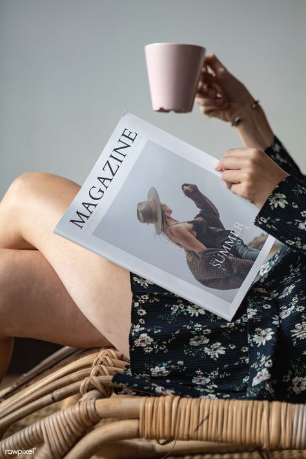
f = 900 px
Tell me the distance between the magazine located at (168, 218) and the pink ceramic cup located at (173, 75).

25 cm.

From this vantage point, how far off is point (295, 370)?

121 cm.

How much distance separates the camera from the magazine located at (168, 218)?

124 cm.

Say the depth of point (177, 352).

125 cm.

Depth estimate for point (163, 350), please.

125 cm.

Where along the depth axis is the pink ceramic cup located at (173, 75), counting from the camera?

136 cm.

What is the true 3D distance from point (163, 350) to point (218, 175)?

26 cm.

